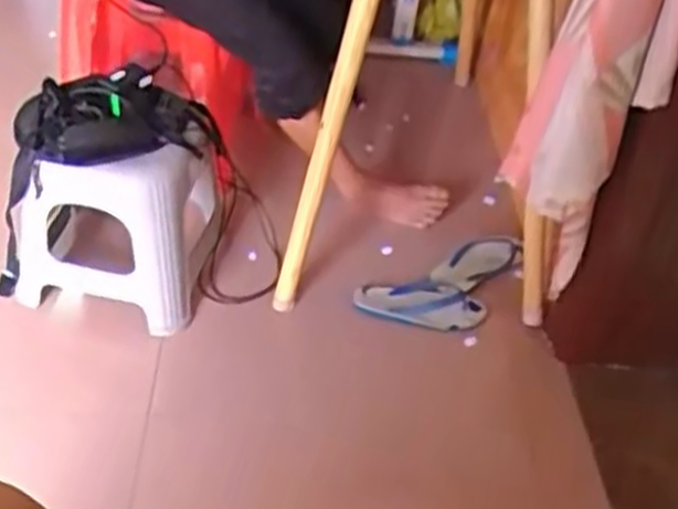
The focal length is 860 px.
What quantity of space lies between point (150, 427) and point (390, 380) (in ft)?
1.41

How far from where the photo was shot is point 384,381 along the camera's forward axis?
1526mm

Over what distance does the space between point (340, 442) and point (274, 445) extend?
0.12 meters

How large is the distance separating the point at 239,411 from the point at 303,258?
0.976ft

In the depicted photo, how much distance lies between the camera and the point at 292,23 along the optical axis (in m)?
1.43

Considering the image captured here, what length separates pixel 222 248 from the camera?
1578 millimetres

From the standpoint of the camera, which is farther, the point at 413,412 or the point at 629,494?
the point at 413,412

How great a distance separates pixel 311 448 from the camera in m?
1.51

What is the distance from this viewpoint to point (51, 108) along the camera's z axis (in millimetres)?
1283

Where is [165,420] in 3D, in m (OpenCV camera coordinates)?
(-0.305, 0.290, 1.507)

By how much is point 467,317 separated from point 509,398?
0.563ft

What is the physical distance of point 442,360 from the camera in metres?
1.53

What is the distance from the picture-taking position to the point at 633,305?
152.4 centimetres

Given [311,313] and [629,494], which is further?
[311,313]

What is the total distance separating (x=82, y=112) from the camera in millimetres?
1327

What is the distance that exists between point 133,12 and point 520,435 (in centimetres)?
100.0

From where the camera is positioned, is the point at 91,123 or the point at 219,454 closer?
the point at 91,123

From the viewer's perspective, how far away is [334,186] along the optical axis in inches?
69.70

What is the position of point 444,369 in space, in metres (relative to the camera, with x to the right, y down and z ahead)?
(0.185, 0.201, 1.517)

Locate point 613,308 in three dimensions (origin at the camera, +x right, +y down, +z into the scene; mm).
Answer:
(489, 97, 1550)

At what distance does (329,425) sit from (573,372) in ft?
1.44
